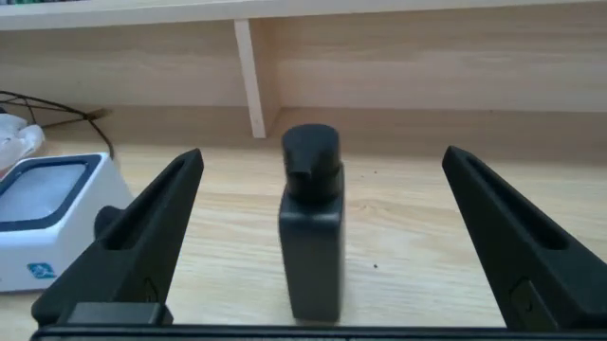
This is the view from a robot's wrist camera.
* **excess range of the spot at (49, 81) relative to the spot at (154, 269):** 50.8 centimeters
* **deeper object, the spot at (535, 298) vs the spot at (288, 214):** the spot at (288, 214)
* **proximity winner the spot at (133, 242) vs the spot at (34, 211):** the spot at (133, 242)
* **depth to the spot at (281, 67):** 46.3 centimeters
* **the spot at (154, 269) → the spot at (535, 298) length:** 9.5 centimeters
